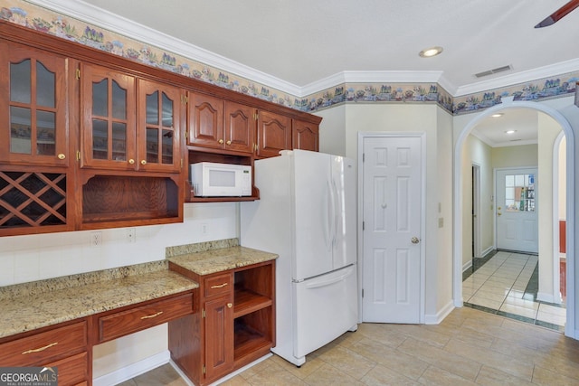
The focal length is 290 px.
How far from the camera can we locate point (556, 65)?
2.86m

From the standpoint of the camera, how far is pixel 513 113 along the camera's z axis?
14.1 feet

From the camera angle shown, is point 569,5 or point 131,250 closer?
point 569,5

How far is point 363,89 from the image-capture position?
311 cm

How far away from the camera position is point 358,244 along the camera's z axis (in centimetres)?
311

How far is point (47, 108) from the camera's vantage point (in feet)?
5.30

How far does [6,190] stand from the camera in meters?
1.54

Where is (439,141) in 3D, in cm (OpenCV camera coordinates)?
(167, -57, 318)

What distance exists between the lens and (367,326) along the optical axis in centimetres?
304

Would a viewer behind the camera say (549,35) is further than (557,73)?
No

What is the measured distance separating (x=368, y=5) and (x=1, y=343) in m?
2.84

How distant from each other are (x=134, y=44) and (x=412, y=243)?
10.5 ft

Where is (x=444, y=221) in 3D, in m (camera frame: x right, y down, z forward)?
(1.84, 0.34, 3.38)

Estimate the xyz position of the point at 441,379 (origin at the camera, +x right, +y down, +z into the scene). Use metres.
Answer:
(1.17, 1.44, 2.20)

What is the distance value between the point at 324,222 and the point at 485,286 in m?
3.47

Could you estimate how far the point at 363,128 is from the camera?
3121 millimetres

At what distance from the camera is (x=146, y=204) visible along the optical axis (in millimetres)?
2275

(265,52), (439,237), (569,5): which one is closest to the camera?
(569,5)

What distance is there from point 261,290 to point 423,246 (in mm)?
1805

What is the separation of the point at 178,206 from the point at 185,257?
51 centimetres

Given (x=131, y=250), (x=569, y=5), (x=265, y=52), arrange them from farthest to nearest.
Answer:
(x=265, y=52) → (x=131, y=250) → (x=569, y=5)

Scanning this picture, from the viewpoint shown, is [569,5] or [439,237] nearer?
[569,5]

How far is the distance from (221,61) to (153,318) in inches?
91.0
